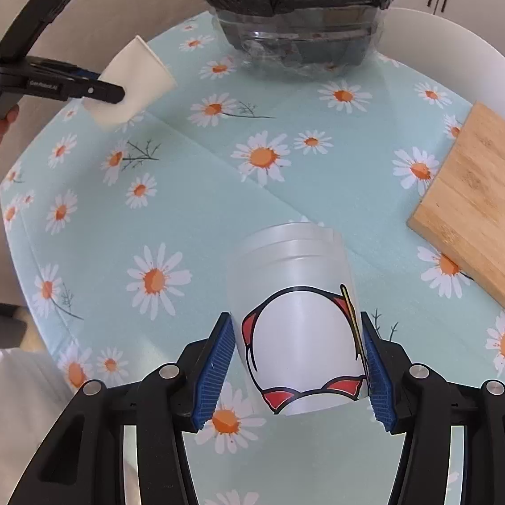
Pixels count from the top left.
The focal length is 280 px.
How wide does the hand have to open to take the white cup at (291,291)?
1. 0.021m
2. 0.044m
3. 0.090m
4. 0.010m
2.
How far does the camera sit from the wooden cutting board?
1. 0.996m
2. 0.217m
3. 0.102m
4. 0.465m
2.
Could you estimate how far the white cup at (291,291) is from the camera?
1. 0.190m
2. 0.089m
2.
